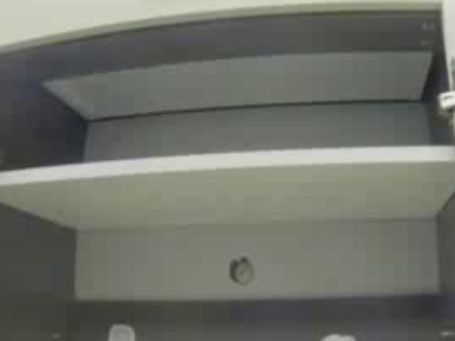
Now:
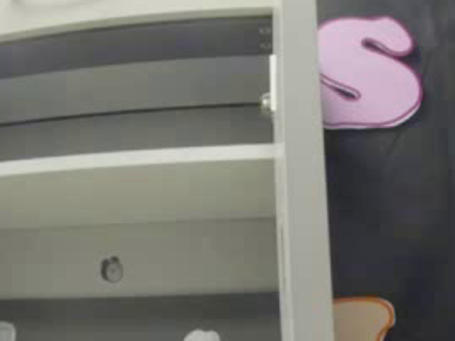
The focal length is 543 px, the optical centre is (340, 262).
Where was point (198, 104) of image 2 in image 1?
[336, 100]
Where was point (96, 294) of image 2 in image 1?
[224, 296]
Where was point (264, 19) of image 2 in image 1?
[428, 14]
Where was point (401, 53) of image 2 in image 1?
out of view
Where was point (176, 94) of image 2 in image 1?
[312, 90]
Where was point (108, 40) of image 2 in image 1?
[258, 31]
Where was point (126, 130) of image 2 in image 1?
[254, 126]
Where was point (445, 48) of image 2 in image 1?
out of view
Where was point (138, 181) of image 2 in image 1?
[296, 182]
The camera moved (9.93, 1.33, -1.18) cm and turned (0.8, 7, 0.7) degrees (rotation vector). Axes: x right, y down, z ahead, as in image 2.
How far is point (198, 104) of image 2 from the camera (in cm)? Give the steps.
In image 1: (336, 100)
Lens distortion: too large to triangulate
Depth: about 72.8 cm
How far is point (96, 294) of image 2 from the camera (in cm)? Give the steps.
In image 1: (224, 296)
Lens distortion: too large to triangulate
Depth: about 72.2 cm
